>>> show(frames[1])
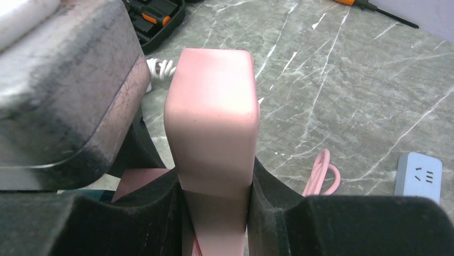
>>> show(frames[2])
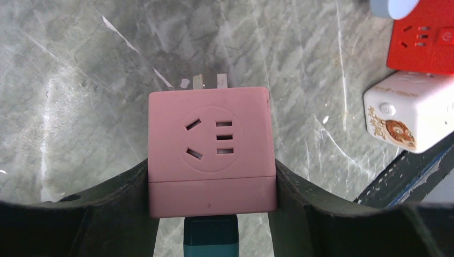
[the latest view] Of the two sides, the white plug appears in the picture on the right.
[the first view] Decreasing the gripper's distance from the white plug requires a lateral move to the right.
